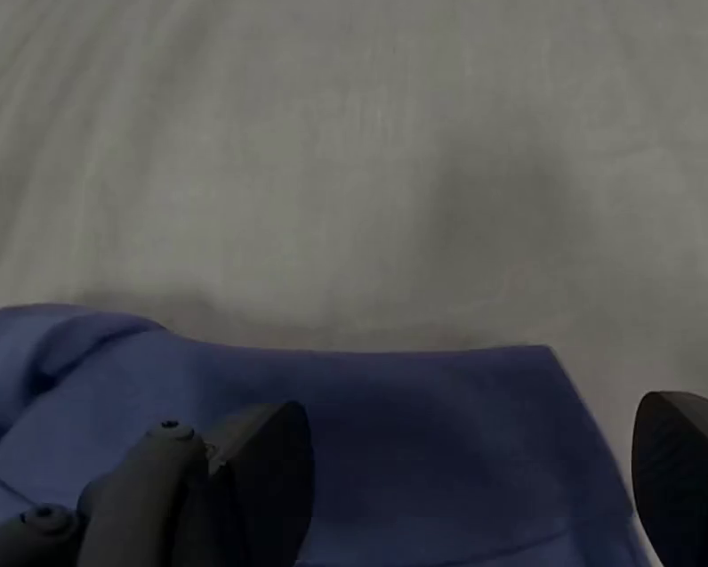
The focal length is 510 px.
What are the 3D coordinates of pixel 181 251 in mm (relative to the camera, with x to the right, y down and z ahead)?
(-58, -9, 168)

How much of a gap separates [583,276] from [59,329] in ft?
0.47

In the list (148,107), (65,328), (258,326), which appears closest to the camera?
(65,328)

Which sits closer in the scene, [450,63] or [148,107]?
[450,63]

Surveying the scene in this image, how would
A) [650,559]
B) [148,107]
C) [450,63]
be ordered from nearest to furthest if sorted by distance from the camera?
[650,559] < [450,63] < [148,107]

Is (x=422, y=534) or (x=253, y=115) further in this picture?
(x=253, y=115)

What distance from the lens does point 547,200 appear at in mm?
146

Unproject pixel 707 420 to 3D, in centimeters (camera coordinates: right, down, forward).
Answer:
(4.8, 2.2, 5.9)

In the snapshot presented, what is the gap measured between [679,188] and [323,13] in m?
0.17

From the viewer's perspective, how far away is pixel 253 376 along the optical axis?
0.367 feet

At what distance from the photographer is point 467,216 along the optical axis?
0.494 feet

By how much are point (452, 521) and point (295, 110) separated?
14.8cm

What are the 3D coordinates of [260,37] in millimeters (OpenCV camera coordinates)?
(-46, -105, 207)

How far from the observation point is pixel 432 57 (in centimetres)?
18.0

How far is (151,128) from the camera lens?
19.6cm

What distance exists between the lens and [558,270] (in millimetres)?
137

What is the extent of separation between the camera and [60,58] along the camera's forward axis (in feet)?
0.79

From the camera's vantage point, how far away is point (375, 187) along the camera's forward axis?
0.16 meters

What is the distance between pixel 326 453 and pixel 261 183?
0.10 meters

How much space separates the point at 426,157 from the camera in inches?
6.39

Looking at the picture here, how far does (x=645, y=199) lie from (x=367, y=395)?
105mm

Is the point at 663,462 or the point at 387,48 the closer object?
the point at 663,462

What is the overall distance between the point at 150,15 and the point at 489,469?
264 mm
